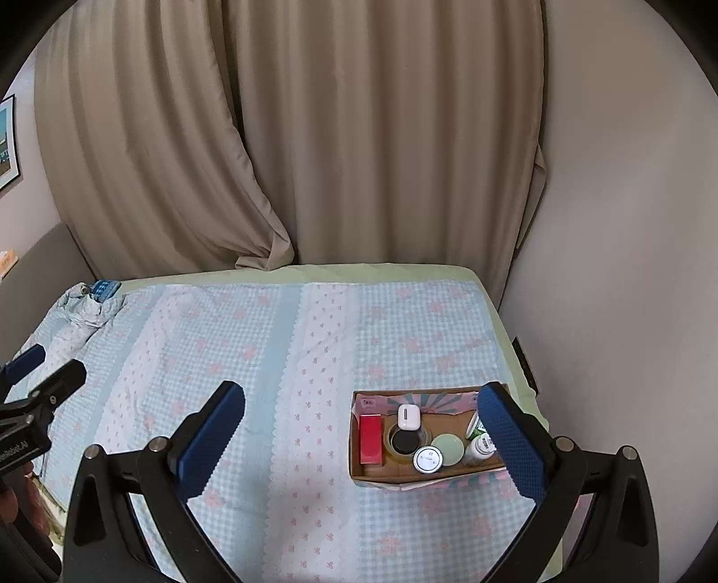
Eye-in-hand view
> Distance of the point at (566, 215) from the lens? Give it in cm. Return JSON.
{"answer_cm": 59.0}
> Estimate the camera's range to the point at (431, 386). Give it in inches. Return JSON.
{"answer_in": 23.6}
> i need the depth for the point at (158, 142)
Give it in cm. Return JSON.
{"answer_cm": 62.3}
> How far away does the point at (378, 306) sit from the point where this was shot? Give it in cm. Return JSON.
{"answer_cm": 79.3}
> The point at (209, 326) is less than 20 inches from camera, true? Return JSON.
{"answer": false}
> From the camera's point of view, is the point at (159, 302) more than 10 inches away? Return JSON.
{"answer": true}
